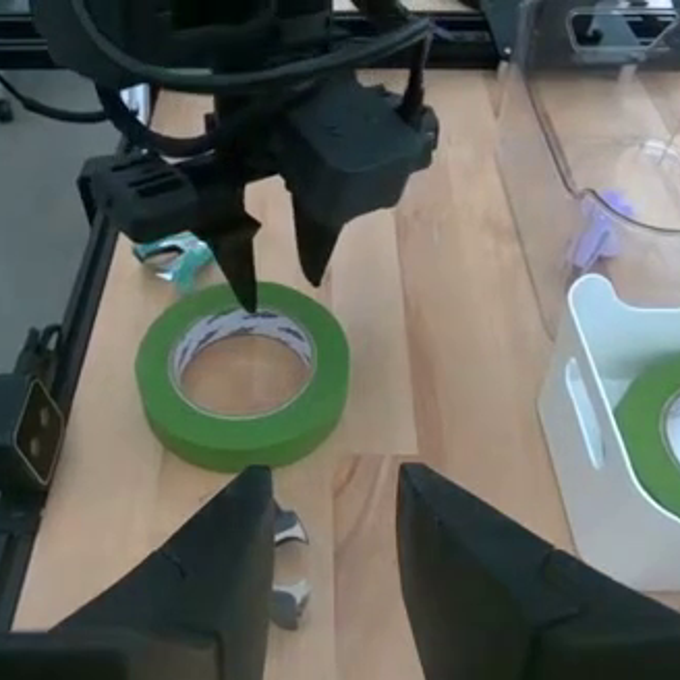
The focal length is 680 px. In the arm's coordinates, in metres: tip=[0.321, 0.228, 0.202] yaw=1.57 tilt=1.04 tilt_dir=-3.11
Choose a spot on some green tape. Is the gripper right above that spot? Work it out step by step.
Green tape: pixel (218, 442)
Going straight down, the gripper lands: below the image
Error right in the image ≈ -0.048 m
Error up in the image ≈ 0.137 m
Image right, in the arm's axes = (cos(yaw), sin(yaw)) = (cos(1.57), sin(1.57)) = (0.001, 1.000)
Image up, in the arm's axes = (-sin(yaw), cos(yaw)) = (-1.000, 0.001)
Move = error right × image right + error up × image up = -0.048 × (0.001, 1.000) + 0.137 × (-1.000, 0.001) = (-0.137, -0.048) m
Target = tip + move = (0.321, 0.228) + (-0.137, -0.048) = (0.184, 0.180) m
Distance to move = √((-0.137)² + (-0.048)²) = 0.145 m
Lined up (within 0.02 m)? 0.145 ≥ 0.02, so no
